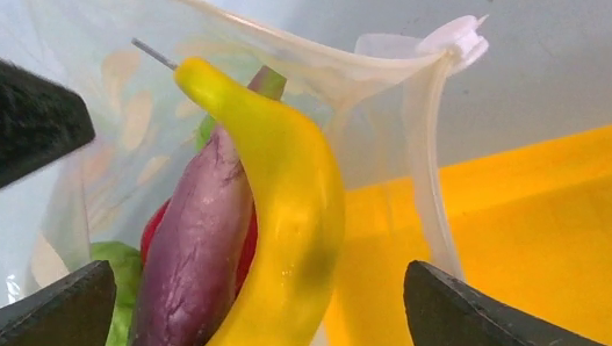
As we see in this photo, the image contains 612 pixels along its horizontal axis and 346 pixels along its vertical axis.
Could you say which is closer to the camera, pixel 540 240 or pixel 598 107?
pixel 540 240

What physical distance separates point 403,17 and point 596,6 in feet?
0.449

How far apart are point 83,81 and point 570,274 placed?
0.386m

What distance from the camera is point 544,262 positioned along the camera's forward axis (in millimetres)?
323

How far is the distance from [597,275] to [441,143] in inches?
4.99

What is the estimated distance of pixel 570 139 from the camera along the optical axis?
35.2 centimetres

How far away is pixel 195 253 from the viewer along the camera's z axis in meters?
0.138

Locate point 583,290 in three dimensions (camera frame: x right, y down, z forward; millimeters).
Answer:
(169, 73, 316)

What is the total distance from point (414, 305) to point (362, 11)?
1.020ft

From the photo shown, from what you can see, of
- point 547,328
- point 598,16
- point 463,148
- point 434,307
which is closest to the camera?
point 547,328

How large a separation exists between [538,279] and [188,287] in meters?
0.259

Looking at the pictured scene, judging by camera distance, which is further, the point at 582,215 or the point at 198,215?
the point at 582,215

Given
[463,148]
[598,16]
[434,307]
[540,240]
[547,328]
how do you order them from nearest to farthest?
[547,328] < [434,307] < [540,240] < [463,148] < [598,16]

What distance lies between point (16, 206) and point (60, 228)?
0.142ft

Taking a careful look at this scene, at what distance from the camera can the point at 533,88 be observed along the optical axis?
372 mm

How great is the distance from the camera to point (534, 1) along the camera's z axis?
0.399 metres

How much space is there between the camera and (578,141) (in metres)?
0.352

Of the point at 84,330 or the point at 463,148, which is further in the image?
the point at 463,148

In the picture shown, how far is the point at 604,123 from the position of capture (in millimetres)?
358

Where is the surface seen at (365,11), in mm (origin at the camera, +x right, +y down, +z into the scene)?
(45, -125, 407)

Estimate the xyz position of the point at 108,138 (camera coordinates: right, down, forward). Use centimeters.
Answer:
(-15.5, -2.7, 38.1)

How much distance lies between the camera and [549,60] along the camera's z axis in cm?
37.9

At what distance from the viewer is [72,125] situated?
114 mm
